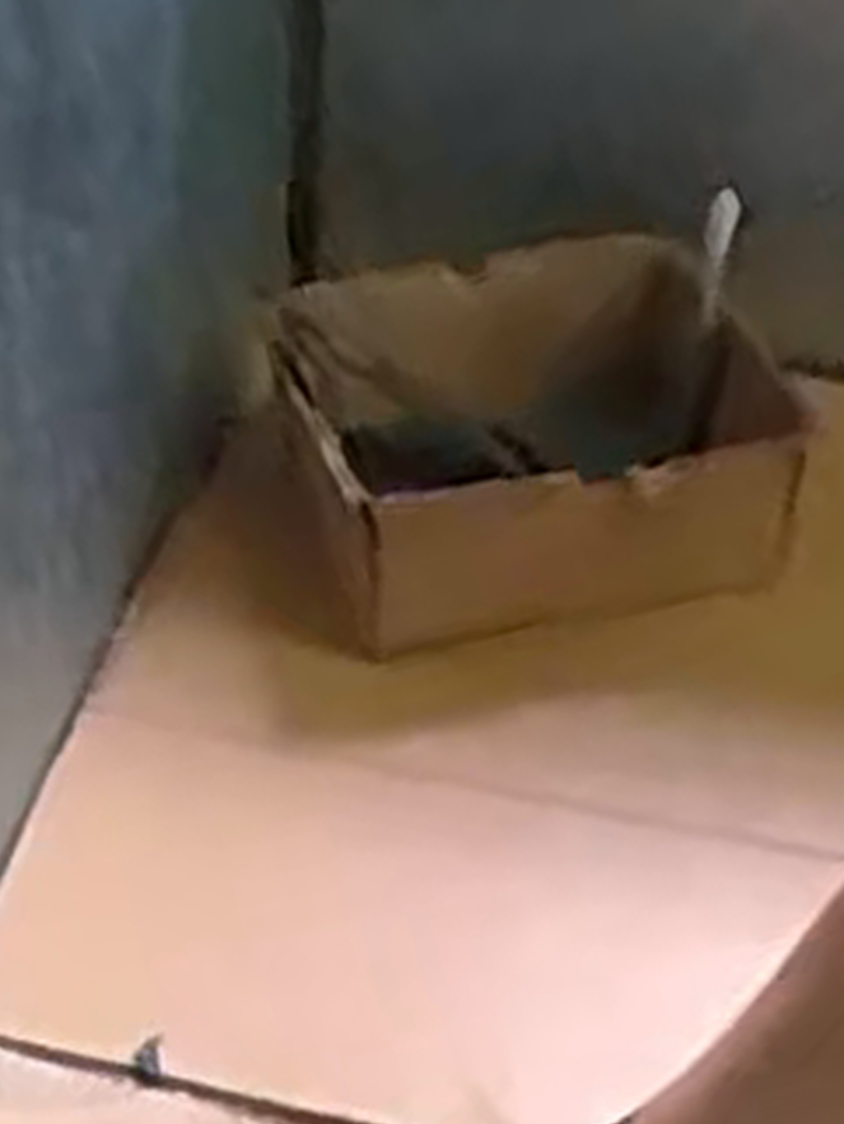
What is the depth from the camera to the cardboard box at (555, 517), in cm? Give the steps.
Edges: (300, 483), (799, 389)
Real size across the view ≈ 23.2 cm
Size in pixels = sqrt((799 - 300)^2 + (483 - 389)^2) = 508 px
Focal length ≈ 2110 px
Depth = focal length * real size / size in pixels = 2110 * 23.2 / 508 = 96.4 cm
